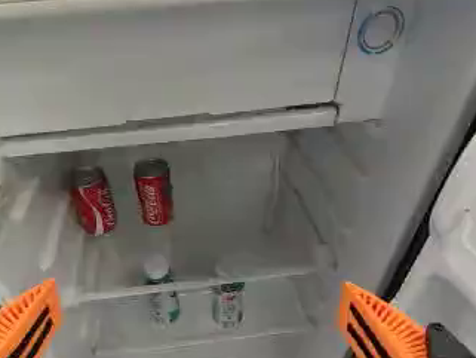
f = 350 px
### Which vertical edge of the frame is not the closest one to the fridge at (312, 58), right or left?
Left.

### With the camera held level facing north, which way from centre lies the fridge at (312, 58), west or east?
East.

